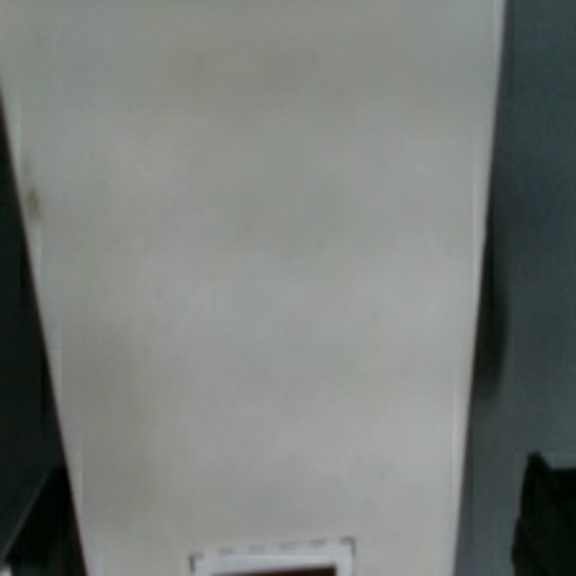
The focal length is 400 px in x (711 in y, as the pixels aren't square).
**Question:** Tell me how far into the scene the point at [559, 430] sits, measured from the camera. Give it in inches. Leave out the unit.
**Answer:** 4.3

